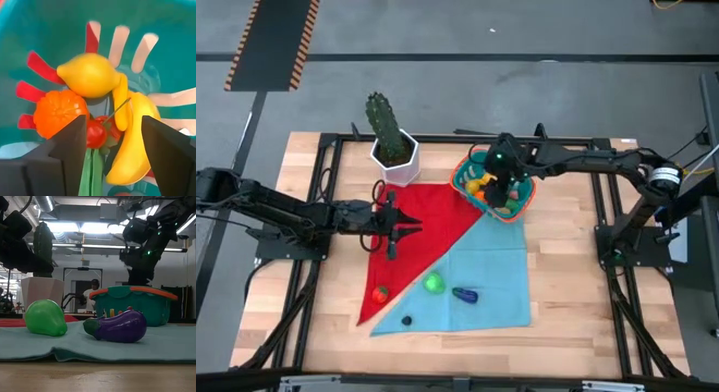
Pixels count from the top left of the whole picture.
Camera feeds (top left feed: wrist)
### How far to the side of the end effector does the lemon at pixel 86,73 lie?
left 1.8 cm

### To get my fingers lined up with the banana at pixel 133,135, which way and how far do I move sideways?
right 2.4 cm

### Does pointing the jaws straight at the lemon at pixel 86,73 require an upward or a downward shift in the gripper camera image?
up

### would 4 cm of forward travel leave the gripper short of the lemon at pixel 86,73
yes

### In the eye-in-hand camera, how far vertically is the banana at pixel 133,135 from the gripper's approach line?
down 3.3 cm

